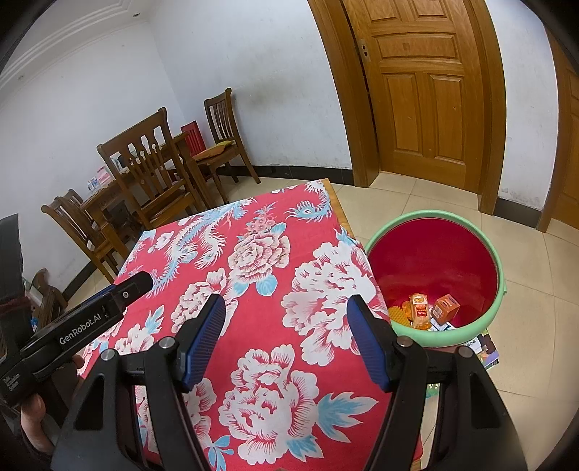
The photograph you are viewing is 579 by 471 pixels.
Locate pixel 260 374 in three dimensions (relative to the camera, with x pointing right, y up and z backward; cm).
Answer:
(-3.0, -14.6, -21.1)

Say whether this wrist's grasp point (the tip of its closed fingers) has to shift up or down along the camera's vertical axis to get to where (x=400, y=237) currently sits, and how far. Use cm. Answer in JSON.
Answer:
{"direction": "up", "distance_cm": 4.1}

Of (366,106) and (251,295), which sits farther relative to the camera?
(366,106)

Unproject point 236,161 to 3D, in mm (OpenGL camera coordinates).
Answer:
(-514, 797, -2120)

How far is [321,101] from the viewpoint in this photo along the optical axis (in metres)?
1.211

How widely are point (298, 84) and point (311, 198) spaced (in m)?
1.207

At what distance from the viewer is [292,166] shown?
176.9 centimetres

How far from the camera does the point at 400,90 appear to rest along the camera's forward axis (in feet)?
3.406

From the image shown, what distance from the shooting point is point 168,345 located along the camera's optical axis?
71mm

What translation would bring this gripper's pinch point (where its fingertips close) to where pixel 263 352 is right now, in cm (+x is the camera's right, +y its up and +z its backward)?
(-2.8, -9.1, -10.2)

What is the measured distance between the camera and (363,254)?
0.302 m

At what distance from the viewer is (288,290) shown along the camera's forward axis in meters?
0.292

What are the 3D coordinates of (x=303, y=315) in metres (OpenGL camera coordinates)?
(0.019, -0.090, -0.256)

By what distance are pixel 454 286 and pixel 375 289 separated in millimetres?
278

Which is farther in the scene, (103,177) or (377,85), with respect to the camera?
(103,177)

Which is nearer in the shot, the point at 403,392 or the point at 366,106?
the point at 403,392

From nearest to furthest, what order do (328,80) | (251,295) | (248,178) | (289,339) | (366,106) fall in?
(289,339)
(251,295)
(328,80)
(366,106)
(248,178)

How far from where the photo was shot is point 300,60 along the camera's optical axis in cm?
106.2

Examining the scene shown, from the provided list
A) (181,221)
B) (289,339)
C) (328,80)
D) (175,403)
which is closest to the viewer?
(175,403)

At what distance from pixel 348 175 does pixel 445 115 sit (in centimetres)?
81.5

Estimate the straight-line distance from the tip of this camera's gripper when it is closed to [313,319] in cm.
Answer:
13.4

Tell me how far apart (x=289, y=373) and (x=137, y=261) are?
484mm

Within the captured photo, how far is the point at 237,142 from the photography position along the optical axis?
173.2 cm

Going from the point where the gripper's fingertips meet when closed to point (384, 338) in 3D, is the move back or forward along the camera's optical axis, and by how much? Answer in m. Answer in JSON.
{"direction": "back", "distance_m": 0.052}

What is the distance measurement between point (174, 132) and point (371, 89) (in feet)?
7.413

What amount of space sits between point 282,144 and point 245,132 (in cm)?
42.6

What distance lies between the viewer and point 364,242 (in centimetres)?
108.7
